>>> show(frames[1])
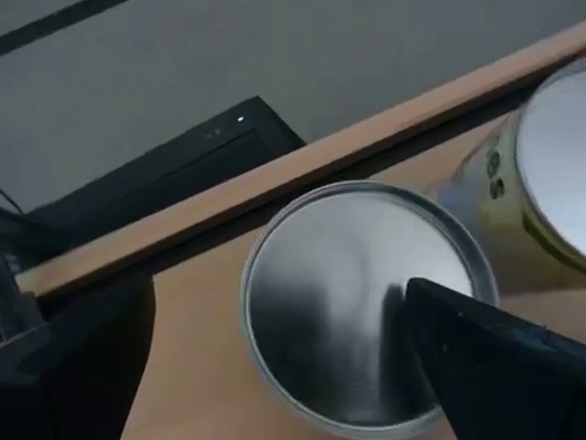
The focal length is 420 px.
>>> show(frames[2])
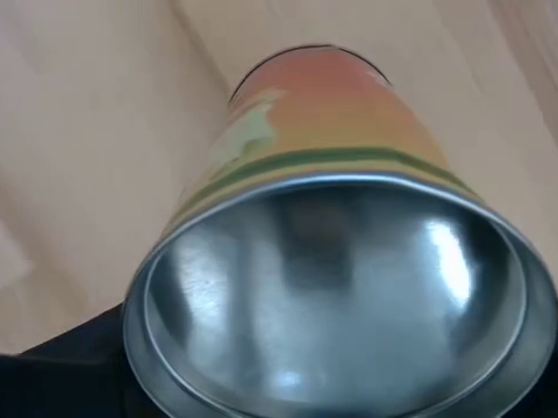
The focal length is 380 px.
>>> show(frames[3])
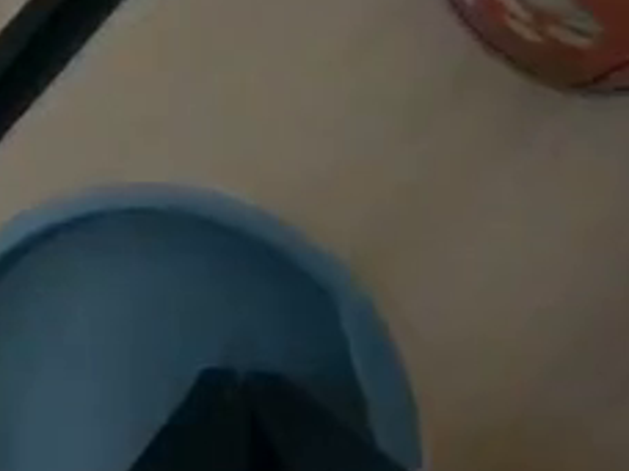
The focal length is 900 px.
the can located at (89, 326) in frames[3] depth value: 12 cm
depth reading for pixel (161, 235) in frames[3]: 12 cm
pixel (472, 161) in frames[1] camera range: 16 cm
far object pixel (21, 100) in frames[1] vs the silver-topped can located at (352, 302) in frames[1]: pixel (21, 100) in frames[1]
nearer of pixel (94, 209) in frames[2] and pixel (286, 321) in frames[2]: pixel (286, 321) in frames[2]
